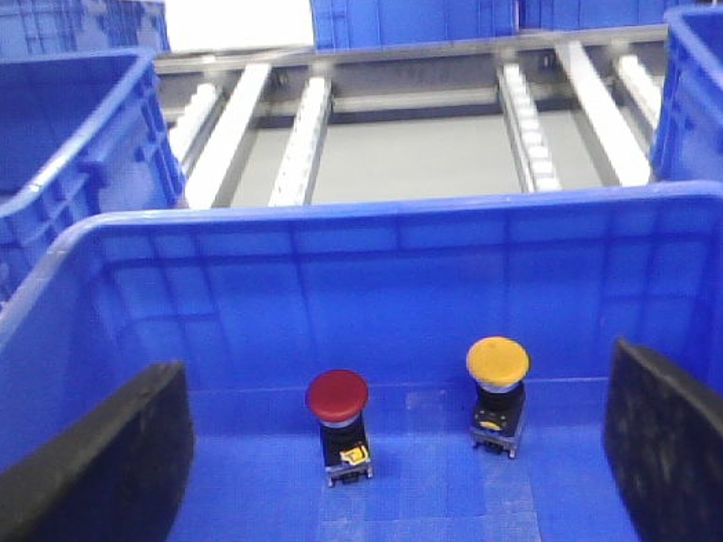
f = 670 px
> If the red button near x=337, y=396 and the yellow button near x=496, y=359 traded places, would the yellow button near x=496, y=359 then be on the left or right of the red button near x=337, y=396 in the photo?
left
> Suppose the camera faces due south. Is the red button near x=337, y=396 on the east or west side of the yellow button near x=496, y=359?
east
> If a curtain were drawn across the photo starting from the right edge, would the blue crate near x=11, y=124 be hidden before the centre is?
no
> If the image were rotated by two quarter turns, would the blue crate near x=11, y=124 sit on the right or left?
right
